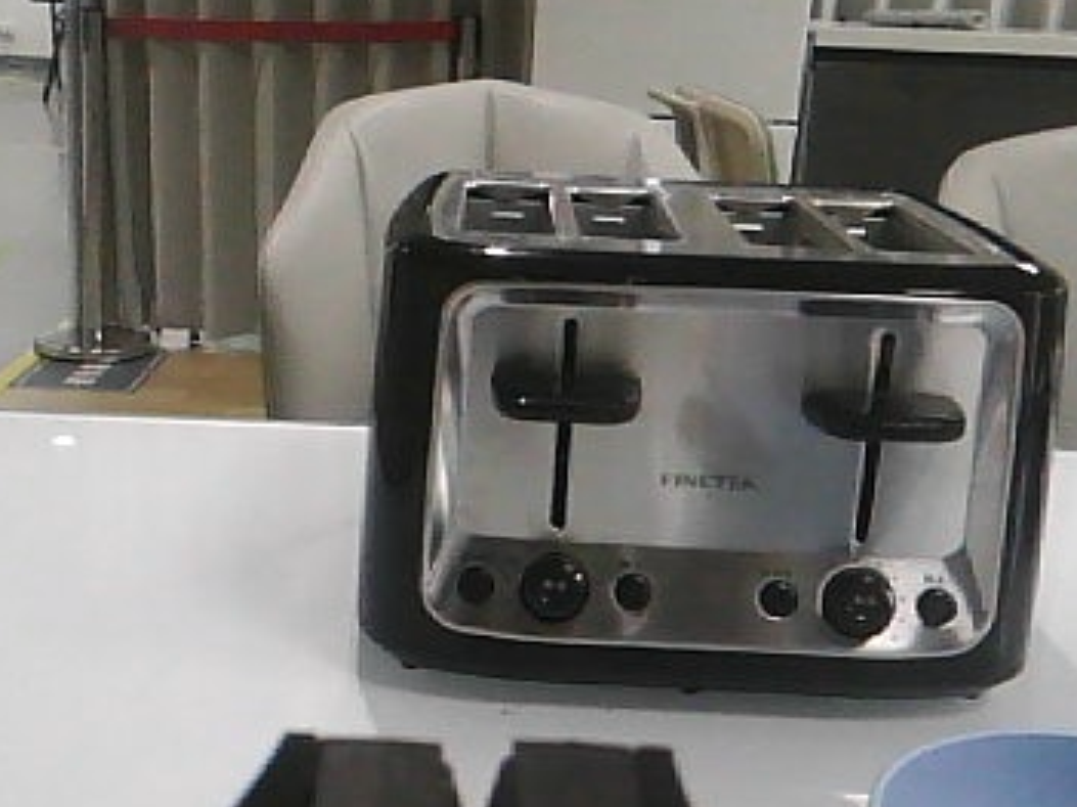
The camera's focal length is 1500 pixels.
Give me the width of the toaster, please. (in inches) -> 9.9 in
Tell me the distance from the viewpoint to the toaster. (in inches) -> 22.1 in
